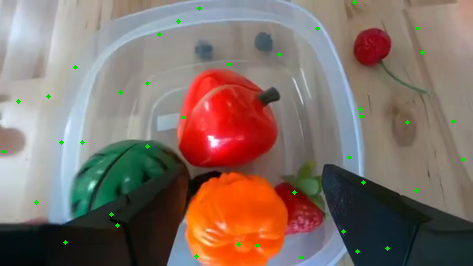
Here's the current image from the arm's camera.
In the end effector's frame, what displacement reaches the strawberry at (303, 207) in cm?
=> Right by 2.6 centimeters, down by 2.7 centimeters and forward by 1.4 centimeters.
